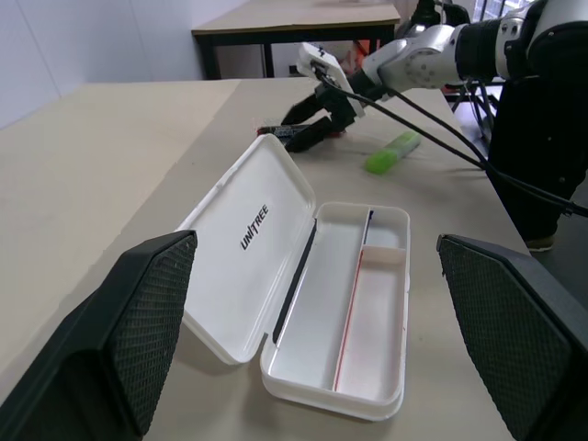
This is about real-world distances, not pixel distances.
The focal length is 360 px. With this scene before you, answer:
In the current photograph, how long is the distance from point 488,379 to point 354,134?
45.6 centimetres

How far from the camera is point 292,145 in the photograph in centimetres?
47.3

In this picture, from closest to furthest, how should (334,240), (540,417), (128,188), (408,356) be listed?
(540,417) < (408,356) < (334,240) < (128,188)

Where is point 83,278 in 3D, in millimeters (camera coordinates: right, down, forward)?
(-191, 51, 326)

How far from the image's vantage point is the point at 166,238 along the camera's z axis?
0.303 feet

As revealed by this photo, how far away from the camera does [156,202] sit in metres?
0.42

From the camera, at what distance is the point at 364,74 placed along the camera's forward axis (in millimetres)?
443

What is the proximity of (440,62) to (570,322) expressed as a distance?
0.39m

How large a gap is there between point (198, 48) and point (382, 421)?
116.0cm

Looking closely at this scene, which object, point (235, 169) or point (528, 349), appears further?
point (235, 169)

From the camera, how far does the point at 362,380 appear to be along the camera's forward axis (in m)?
0.22

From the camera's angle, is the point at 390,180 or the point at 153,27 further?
the point at 153,27

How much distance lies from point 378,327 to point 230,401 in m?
0.11

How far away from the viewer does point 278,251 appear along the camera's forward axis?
0.962ft

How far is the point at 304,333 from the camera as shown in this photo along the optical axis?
0.836ft

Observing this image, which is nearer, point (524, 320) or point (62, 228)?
point (524, 320)

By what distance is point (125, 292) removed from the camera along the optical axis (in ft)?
0.21

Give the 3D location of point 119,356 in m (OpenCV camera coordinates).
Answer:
(-0.029, 0.022, 0.060)

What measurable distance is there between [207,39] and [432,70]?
2.901 ft

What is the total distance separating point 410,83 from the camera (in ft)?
1.39

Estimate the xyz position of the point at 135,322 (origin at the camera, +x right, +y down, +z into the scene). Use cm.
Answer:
(-2.8, 1.8, 6.5)

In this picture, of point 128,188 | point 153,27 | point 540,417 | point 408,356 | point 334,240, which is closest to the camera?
point 540,417

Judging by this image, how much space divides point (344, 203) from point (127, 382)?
0.998ft
